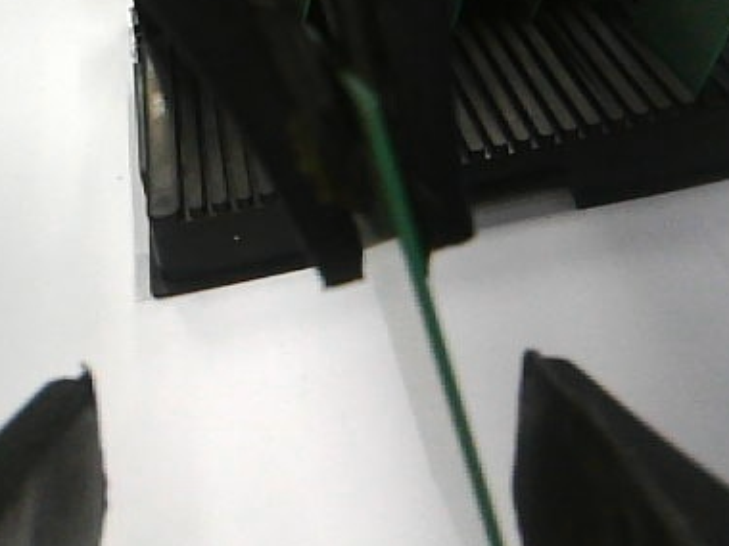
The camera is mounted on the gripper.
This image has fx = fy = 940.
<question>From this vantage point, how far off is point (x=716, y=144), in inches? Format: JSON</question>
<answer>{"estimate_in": 15.4}</answer>
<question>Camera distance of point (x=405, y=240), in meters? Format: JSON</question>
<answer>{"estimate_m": 0.096}</answer>
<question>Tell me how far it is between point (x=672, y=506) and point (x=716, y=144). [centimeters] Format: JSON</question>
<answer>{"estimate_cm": 33.4}</answer>
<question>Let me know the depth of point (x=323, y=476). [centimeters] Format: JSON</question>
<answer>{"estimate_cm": 32.7}</answer>
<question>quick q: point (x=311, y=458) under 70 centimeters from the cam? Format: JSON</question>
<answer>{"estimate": true}</answer>
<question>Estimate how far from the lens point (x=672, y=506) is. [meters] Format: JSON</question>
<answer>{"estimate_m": 0.084}</answer>
